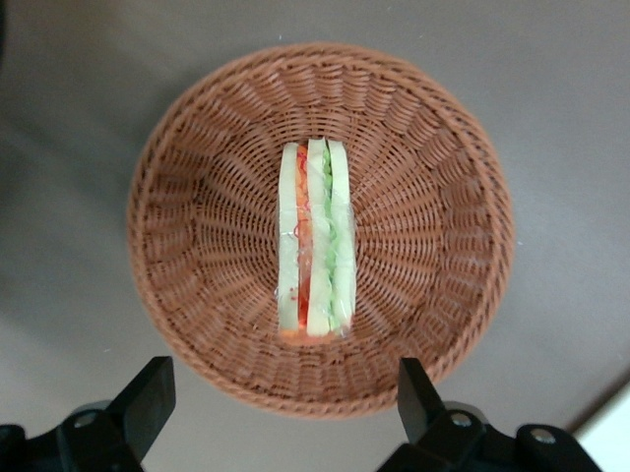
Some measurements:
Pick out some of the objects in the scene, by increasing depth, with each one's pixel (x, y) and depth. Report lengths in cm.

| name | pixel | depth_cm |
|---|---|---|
| wrapped sandwich | [316, 290] | 23.4 |
| brown wicker basket | [432, 206] | 31.7 |

